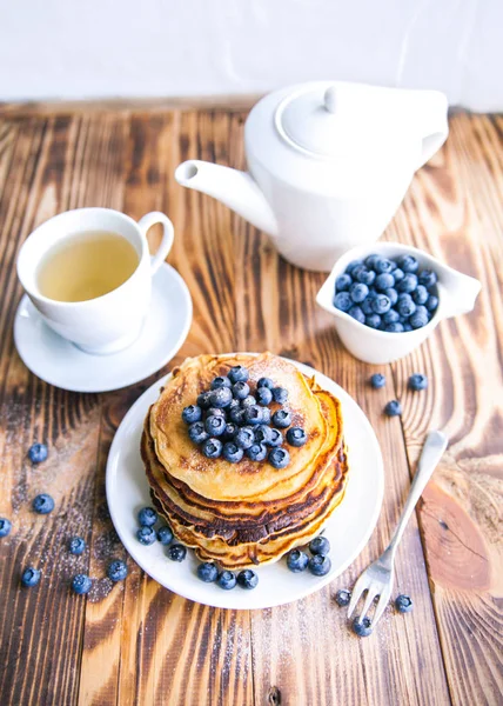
Question: Let me know the depth of the silver fork. In inches, please.
Answer: Estimated at 27.1 inches.

Question: Please report the distance between the lens and the white bowl. In inches, please.
Answer: That's 29.4 inches.

Question: Hey, which is nearer the camera, the white teapot or the point at x=122, y=80?
Answer: The white teapot is in front.

Question: Need depth of the white teacup from the camera. In inches, please.
Answer: About 28.4 inches from the camera.

Question: How far is the silver fork at x=386, y=561 to the white teapot at x=326, y=164? In inches, please.
Answer: The distance is about 11.8 inches.

Question: Along the optical axis, what's the offset from the point at x=383, y=583 to the point at x=422, y=206? In inches, please.
Answer: 9.0 inches farther.

Question: What's the length of the vector from the white bowl at x=408, y=340 to the point at x=383, y=583? In inches, please.
Answer: Just about 7.3 inches.

